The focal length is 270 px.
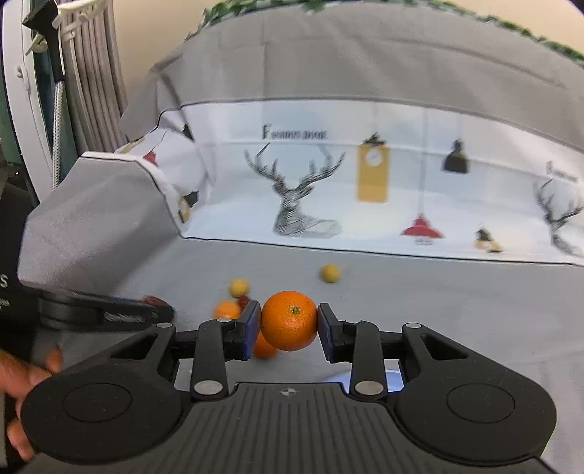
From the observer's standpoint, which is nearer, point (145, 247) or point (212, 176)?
point (145, 247)

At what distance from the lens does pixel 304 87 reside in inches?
18.27

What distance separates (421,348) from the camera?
7.4 cm

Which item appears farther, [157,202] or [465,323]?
[157,202]

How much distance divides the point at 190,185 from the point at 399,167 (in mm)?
409

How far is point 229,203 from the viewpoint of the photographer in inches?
21.90

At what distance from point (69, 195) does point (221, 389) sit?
0.43 m

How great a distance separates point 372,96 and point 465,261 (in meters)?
0.34

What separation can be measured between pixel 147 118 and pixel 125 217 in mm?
376

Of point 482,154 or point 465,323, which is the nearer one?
point 465,323

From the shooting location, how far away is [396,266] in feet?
1.34

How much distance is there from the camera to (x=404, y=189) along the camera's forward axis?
1.597 feet

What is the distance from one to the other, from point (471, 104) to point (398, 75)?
0.15 metres

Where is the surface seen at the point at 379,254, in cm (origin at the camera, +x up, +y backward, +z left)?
(-1.7, -43.4, -14.8)

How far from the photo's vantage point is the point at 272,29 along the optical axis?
429 millimetres

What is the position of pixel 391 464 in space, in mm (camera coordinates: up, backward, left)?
(-39, -34, -18)

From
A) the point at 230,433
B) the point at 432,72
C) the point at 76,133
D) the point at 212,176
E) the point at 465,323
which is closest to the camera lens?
the point at 230,433

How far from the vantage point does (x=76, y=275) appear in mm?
274

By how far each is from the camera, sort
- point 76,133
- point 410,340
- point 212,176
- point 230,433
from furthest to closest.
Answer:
point 76,133, point 212,176, point 410,340, point 230,433

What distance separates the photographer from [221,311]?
1.078ft

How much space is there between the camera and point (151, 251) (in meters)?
0.43

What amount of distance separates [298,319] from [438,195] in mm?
462

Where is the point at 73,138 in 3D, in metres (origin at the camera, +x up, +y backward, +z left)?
(0.330, -0.603, 0.671)
